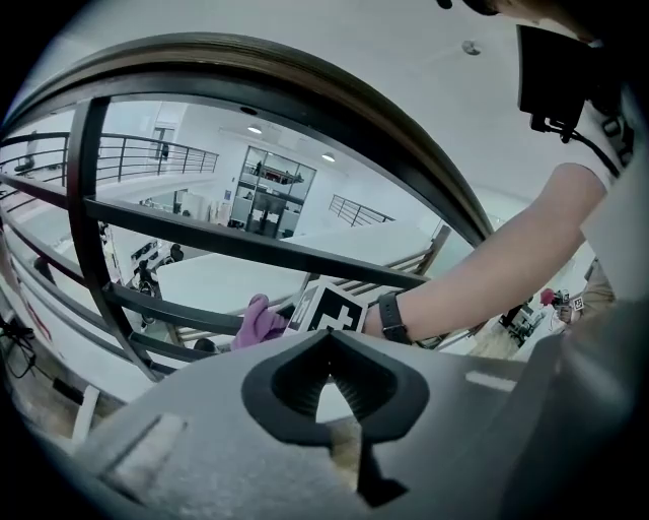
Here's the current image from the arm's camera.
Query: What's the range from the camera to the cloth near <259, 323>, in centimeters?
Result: 24.2 centimeters.
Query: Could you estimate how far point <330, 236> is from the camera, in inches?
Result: 74.5 inches.
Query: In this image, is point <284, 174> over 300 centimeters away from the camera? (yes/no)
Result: Yes.
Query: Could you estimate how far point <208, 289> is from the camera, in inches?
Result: 69.1 inches.
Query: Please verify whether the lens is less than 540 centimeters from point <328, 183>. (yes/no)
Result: No.
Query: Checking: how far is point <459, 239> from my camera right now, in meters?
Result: 3.362 meters.
